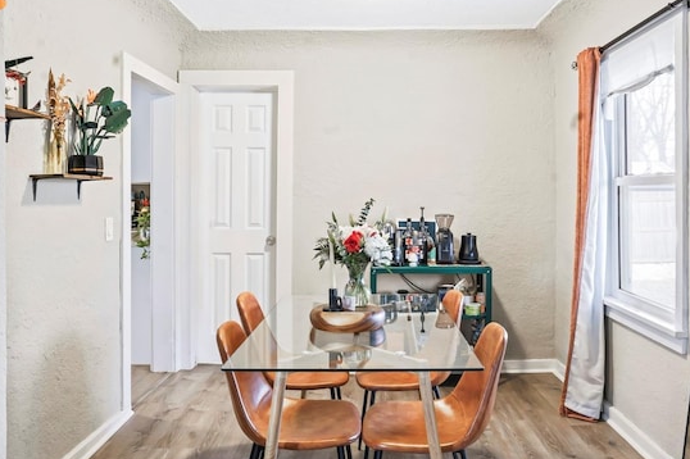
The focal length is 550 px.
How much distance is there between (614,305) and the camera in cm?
300

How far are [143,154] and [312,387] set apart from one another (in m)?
2.32

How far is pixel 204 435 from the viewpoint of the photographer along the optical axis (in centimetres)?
299

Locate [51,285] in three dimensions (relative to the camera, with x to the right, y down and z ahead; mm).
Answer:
(-1277, 242, 2471)

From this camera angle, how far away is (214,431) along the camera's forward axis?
3033 millimetres

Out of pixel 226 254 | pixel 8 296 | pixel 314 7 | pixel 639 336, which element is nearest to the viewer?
pixel 8 296

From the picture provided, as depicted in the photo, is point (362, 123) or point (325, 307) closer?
point (325, 307)

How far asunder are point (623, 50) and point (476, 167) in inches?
53.2

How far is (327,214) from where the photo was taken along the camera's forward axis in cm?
409

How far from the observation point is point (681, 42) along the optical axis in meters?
2.36

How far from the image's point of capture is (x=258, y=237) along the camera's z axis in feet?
13.8

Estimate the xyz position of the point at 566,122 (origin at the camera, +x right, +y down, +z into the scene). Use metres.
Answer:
(1.54, -0.74, 3.78)

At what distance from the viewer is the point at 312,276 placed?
4.10m

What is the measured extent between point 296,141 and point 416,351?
2.42m

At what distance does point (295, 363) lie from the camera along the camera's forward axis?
73.9 inches

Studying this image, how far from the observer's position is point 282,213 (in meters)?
4.07

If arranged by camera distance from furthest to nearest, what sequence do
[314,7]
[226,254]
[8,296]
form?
1. [226,254]
2. [314,7]
3. [8,296]

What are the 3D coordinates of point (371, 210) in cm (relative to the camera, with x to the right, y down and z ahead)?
(20, -14, 410)

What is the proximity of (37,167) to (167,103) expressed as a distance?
168 centimetres

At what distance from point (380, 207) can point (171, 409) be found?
1925mm

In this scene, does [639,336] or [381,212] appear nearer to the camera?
[639,336]

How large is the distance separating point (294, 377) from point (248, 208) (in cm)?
181

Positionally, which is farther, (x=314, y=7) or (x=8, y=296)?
(x=314, y=7)
